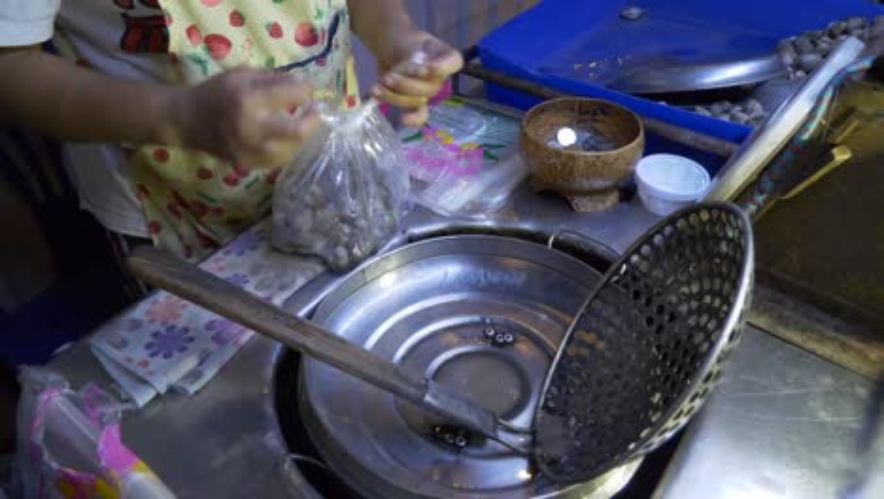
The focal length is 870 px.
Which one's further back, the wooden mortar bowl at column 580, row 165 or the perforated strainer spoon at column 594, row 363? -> The wooden mortar bowl.
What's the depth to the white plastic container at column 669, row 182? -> Roughly 898 mm.
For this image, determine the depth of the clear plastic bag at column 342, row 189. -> Roughly 830 mm.
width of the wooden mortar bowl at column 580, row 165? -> Roughly 120 mm.
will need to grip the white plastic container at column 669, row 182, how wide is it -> Roughly 73 mm.
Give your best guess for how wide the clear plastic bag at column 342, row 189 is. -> Roughly 114 mm.
